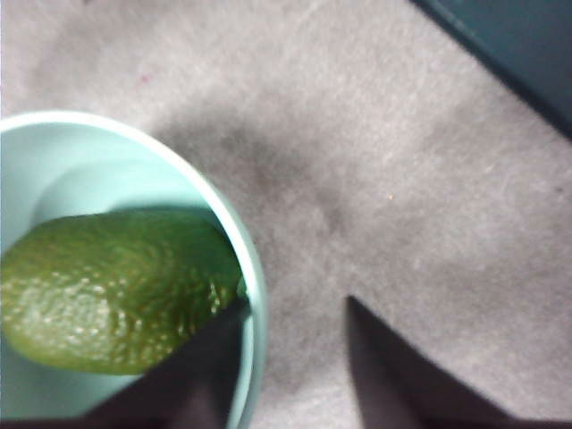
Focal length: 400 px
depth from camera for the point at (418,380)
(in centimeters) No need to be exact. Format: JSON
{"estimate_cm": 8}
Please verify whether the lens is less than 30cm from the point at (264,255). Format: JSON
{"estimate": true}
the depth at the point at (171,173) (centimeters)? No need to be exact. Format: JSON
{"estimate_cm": 14}
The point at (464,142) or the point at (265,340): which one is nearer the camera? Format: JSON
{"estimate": "point at (265,340)"}
